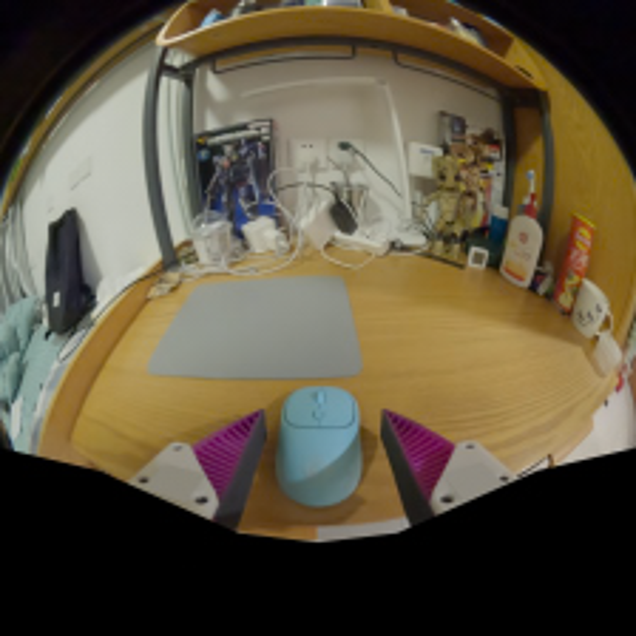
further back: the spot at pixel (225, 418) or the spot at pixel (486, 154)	the spot at pixel (486, 154)
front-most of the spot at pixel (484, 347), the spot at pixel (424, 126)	the spot at pixel (484, 347)
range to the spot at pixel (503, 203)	49.1 centimeters
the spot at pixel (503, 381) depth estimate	22.0 centimeters
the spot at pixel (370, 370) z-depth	25.5 centimeters
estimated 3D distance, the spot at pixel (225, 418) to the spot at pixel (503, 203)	79.3 centimeters
